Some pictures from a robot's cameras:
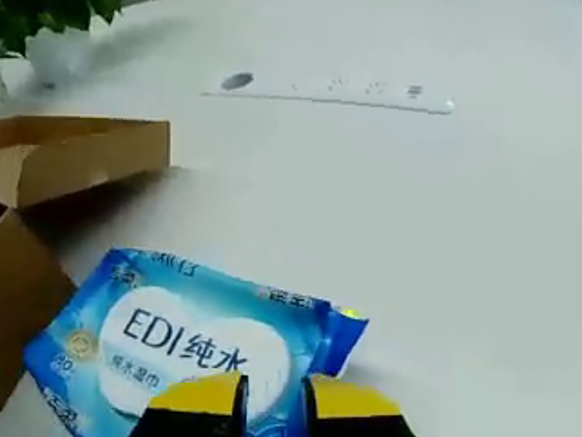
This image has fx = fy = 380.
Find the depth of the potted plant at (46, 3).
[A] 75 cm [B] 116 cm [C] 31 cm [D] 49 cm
D
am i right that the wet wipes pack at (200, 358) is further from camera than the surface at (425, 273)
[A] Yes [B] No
B
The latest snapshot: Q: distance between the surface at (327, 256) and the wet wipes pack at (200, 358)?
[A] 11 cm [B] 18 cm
A
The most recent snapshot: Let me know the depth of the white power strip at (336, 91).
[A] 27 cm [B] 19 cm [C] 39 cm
C
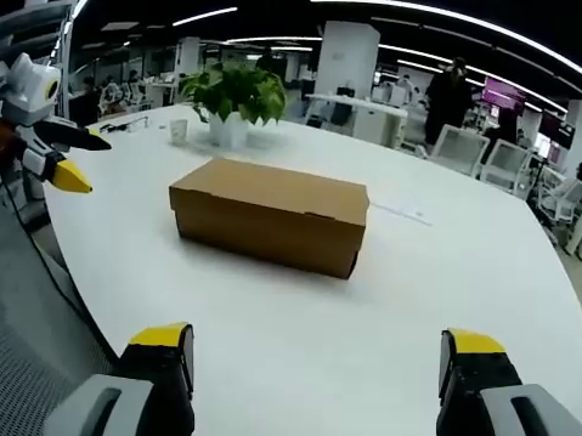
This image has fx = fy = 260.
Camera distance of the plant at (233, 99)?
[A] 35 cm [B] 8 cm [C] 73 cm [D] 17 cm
C
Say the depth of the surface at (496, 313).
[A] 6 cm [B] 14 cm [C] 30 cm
C
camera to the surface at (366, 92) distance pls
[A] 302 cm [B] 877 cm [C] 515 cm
C
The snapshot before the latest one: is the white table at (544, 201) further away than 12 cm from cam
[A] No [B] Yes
B
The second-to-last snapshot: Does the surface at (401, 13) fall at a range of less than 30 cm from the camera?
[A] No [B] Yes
A
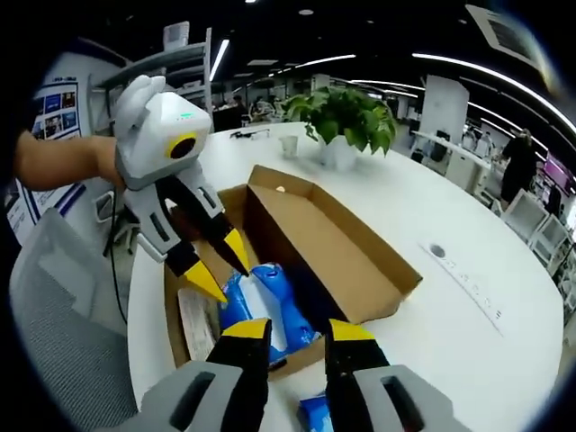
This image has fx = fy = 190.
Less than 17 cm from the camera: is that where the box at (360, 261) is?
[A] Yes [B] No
B
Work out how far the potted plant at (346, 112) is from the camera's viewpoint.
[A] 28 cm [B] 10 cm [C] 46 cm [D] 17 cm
C
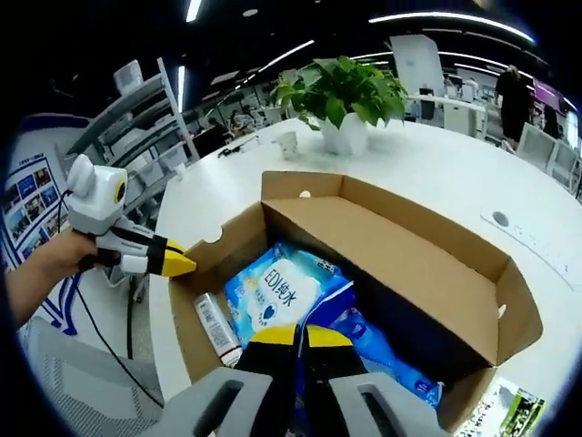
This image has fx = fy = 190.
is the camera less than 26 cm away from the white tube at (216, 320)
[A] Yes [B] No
A
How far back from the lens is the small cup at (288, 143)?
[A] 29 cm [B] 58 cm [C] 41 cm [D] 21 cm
B
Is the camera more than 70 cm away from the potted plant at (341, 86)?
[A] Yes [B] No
B
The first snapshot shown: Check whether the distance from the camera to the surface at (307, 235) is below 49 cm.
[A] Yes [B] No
A
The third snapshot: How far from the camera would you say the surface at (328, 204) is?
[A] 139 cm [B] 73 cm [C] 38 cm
C
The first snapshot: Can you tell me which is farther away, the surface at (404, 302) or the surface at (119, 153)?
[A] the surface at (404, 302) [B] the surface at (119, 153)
B
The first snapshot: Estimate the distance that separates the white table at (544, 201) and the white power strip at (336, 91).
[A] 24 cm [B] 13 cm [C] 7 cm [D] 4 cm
A
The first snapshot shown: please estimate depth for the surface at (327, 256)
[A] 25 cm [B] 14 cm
A
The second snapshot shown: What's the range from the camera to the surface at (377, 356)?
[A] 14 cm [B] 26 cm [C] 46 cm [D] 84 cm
B
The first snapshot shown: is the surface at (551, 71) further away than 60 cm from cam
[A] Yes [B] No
B
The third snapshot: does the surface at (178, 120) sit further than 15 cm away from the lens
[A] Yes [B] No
B
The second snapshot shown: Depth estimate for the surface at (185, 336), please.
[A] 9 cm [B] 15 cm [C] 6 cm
A
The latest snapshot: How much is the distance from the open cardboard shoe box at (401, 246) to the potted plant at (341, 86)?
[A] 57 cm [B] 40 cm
B
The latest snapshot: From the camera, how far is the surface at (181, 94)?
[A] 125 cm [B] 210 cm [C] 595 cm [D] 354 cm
D
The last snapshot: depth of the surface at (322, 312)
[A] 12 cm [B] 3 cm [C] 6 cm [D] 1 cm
A
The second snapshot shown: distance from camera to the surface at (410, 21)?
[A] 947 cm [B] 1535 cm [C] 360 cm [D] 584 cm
C
